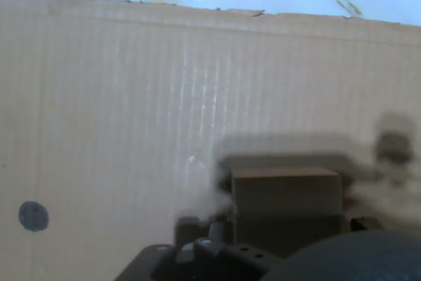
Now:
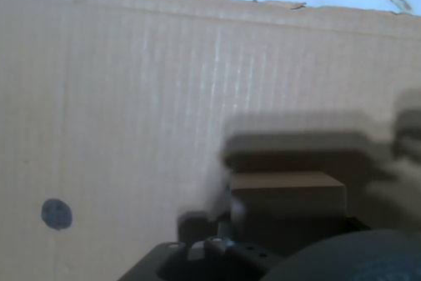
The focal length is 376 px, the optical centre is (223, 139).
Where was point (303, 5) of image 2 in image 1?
[262, 12]
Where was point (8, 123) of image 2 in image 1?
out of view
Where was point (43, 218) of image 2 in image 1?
[20, 221]
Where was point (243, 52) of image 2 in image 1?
[209, 57]
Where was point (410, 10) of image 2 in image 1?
[360, 14]
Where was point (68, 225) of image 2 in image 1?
[45, 227]
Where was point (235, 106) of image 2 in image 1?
[203, 107]
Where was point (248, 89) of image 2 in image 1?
[215, 91]
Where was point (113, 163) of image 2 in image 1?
[88, 165]
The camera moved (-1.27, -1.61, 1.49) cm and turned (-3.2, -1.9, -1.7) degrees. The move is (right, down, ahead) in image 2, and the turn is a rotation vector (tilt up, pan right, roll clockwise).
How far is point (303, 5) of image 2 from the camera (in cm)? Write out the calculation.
In image 1: (262, 12)
Lens distortion: small
Corrected for the turn = (262, 12) rotated by (3.2, 1.9, 1.7) degrees = (280, -11)
Disparity in x = 280 - 303 = -23 px
Pixels from centre = 280 - 223 = 57 px
Depth = (focal length · move right - pixels from centre · move ahead) / disparity = (376 · (-1.27) - 57 · 1.49) / (-23) = (-477.52 - 84.93) / (-23) = -562.45 / (-23) = 24.5 cm
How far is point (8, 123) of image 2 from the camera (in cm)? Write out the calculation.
In image 1: out of view, so can't triangulate
Depth ≈ 25.6 cm
